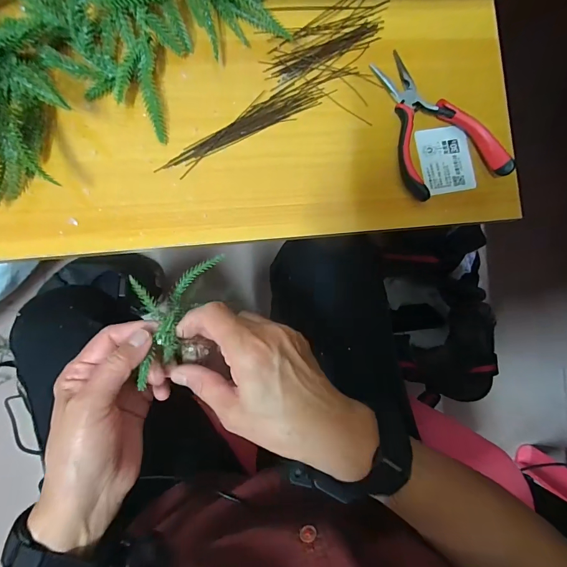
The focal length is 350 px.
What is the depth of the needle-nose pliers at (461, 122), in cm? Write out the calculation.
Opposite edges: (373, 65), (416, 200)
True size across the line of sight ≈ 12.3 cm
Apparent size = √((416 - 373)² + (200 - 65)²) = 142 px
Distance = focal length · true size / apparent size = 350 · 12.3 / 142 = 30.3 cm
